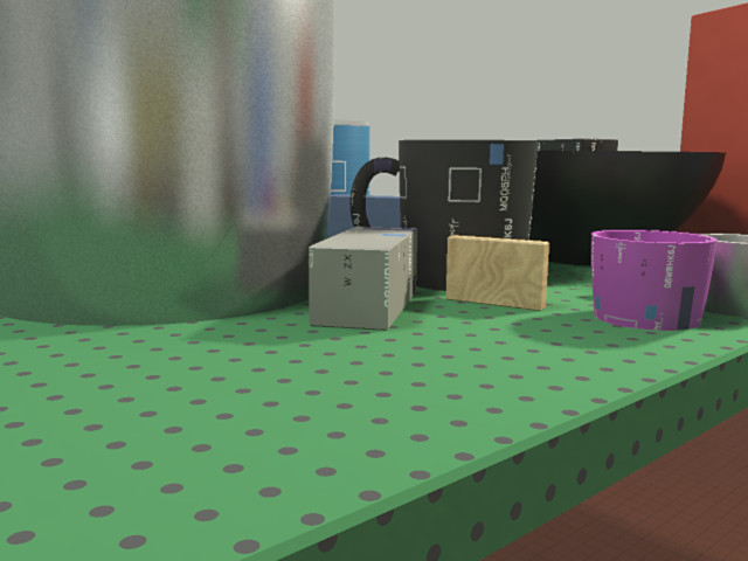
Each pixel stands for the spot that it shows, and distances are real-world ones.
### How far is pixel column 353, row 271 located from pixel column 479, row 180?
Approximately 11.8 cm.

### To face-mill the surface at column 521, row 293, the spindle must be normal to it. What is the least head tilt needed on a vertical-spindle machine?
Approximately 90 deg.

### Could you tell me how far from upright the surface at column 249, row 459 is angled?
Approximately 90 deg.

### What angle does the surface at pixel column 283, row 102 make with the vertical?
Approximately 1 deg.

